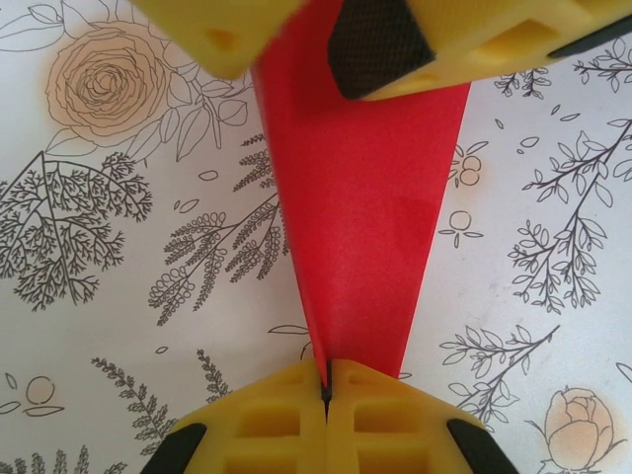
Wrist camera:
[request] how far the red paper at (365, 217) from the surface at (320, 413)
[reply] 0.052 metres
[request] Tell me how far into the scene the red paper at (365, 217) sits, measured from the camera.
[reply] 0.102 metres
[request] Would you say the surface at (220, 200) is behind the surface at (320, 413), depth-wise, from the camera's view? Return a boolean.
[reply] true
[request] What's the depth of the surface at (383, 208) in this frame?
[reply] 0.103 metres
